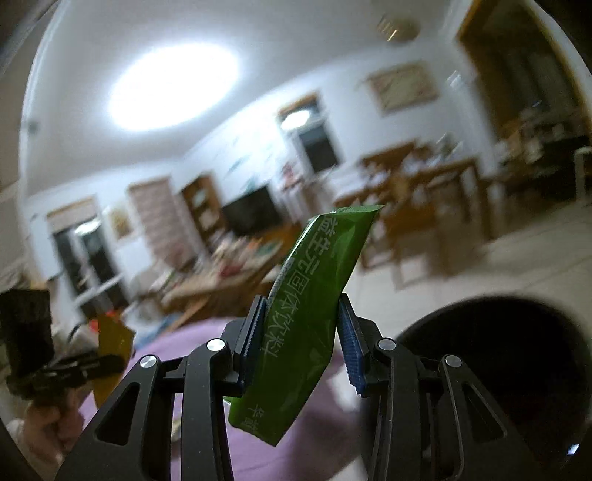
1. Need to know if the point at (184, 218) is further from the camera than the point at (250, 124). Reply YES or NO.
YES
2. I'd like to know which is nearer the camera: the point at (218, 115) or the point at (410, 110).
the point at (410, 110)
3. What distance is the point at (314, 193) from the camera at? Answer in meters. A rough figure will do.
about 3.6 metres
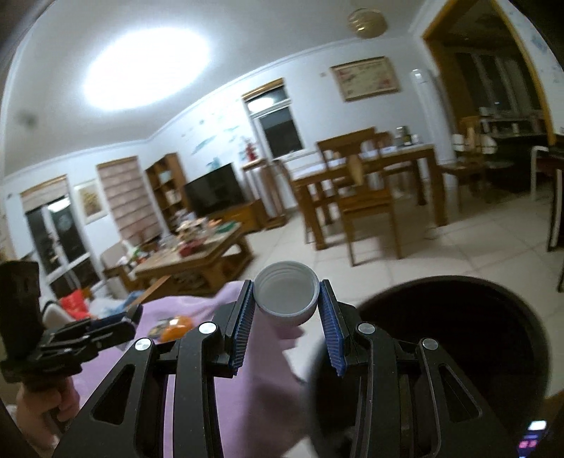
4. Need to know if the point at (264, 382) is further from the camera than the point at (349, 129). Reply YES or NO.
NO
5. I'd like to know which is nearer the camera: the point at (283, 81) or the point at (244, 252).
the point at (244, 252)
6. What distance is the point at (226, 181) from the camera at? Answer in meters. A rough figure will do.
about 3.5 metres
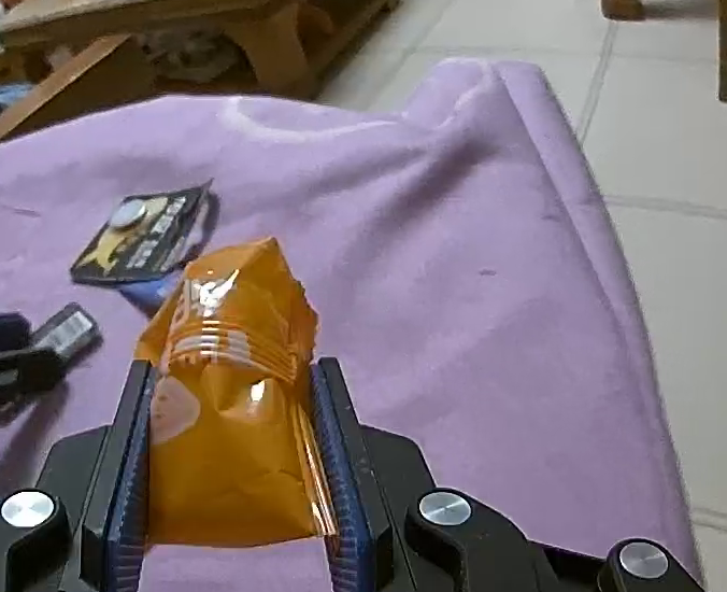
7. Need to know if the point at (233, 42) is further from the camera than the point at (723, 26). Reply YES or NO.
YES
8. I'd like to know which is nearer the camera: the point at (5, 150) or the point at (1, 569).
the point at (1, 569)
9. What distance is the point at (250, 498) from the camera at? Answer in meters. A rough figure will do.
about 0.1 metres
